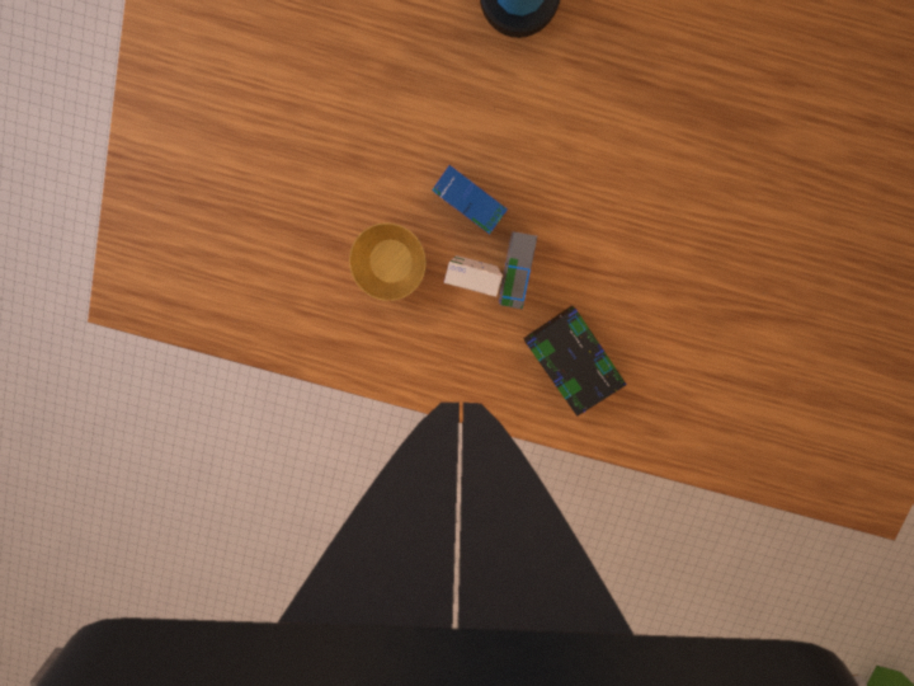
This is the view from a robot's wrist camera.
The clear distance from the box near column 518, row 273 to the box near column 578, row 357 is 0.037 m.
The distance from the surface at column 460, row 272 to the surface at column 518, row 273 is 0.120 m.
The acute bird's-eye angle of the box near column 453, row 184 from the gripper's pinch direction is 35 degrees.
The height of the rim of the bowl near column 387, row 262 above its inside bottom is 0.024 m.
